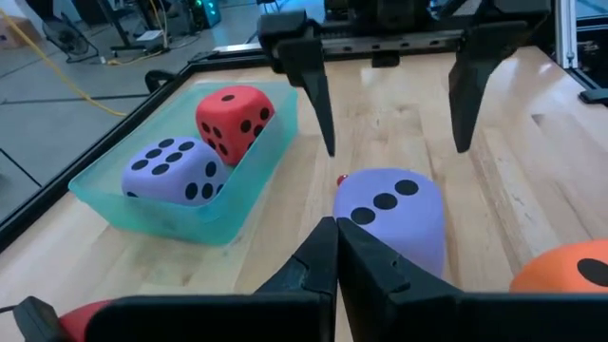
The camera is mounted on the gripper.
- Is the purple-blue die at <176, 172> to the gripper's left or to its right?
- left
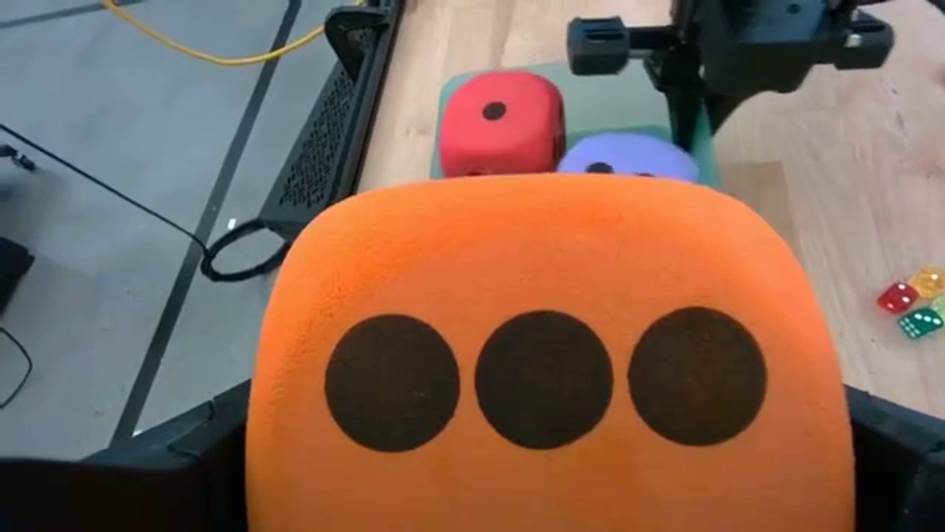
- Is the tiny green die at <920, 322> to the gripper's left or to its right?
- right
